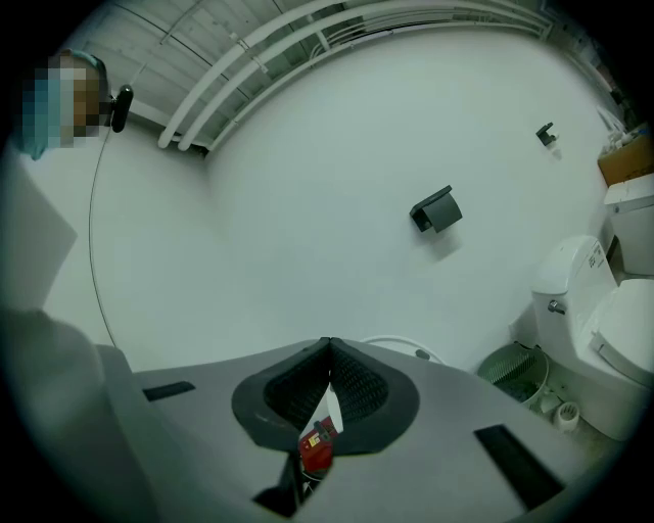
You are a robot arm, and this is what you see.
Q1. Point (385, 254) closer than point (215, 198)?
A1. yes

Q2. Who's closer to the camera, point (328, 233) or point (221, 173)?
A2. point (328, 233)

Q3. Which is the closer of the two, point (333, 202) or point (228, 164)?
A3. point (333, 202)

